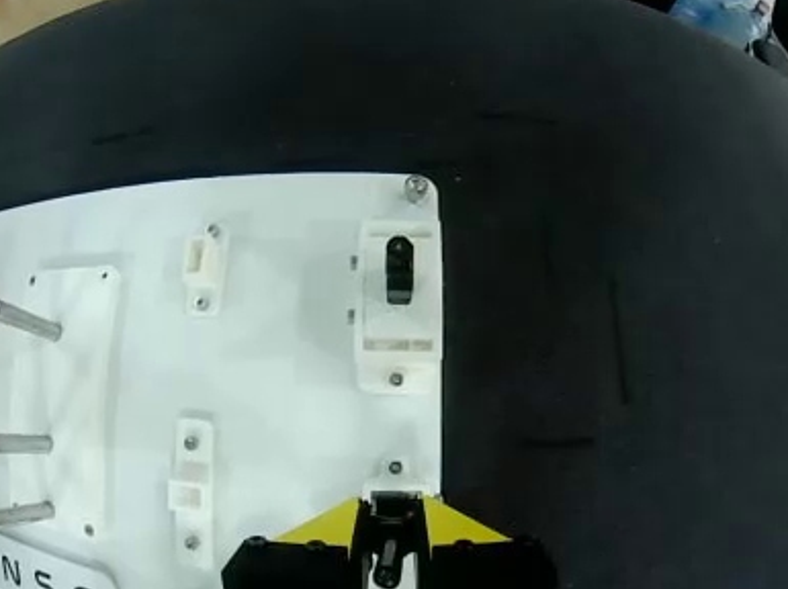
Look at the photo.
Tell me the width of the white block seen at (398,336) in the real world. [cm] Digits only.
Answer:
2.7
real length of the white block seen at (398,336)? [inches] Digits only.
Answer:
2.5
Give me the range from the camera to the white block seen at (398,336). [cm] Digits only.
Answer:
14.1
